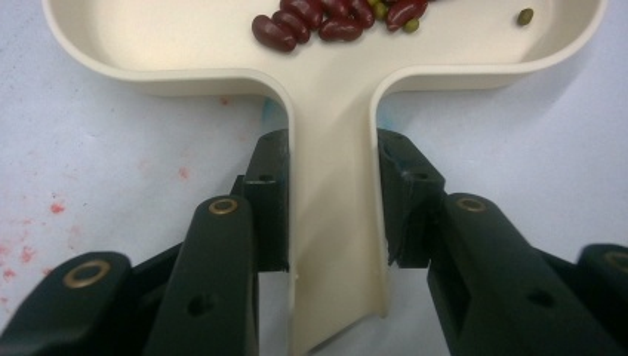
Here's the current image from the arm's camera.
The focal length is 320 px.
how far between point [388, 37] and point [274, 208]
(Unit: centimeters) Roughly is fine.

Approximately 7 cm.

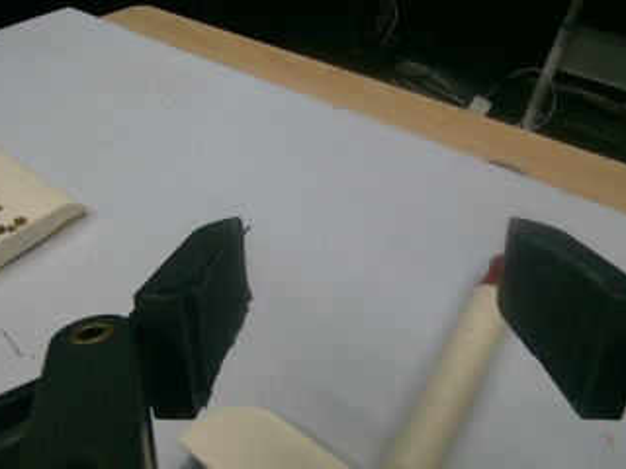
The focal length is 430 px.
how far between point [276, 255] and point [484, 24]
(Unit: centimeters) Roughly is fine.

Approximately 166 cm.

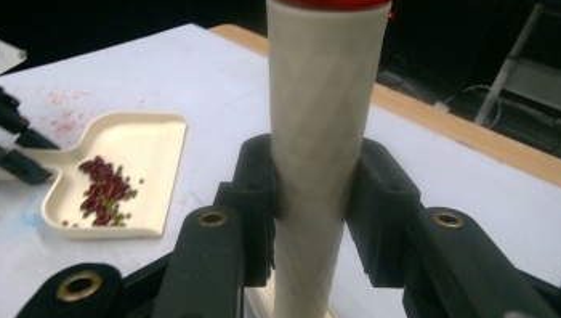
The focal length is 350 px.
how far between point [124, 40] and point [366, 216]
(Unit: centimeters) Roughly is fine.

Approximately 144 cm.

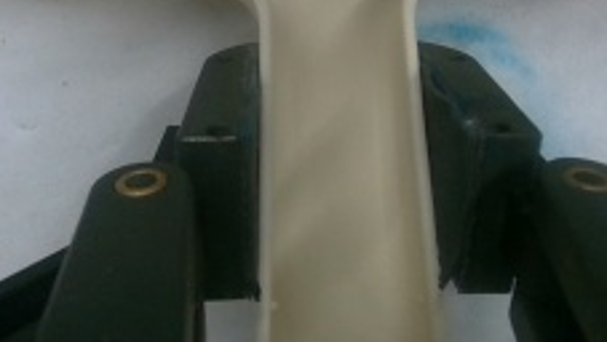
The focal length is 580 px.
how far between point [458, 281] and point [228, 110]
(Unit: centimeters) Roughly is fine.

Approximately 4 cm.

